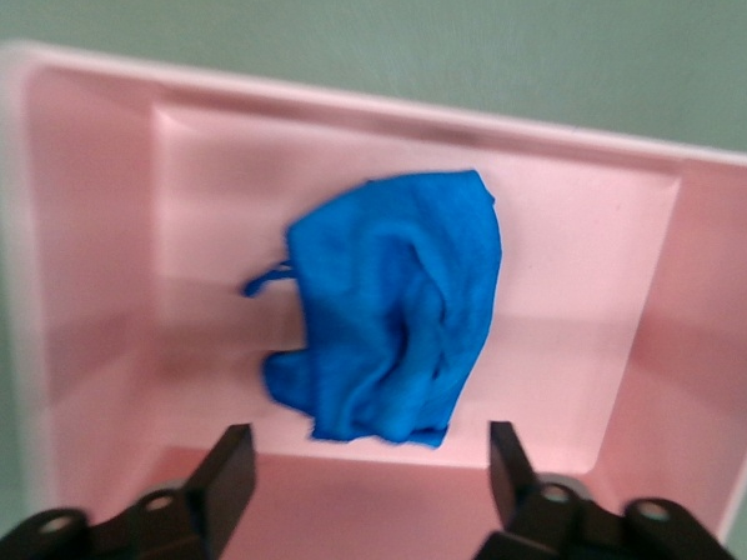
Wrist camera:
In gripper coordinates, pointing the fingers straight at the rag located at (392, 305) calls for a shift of 0.6 cm to the right and 2.4 cm up.
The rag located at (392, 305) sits 11.0 cm from the gripper's fingertips.
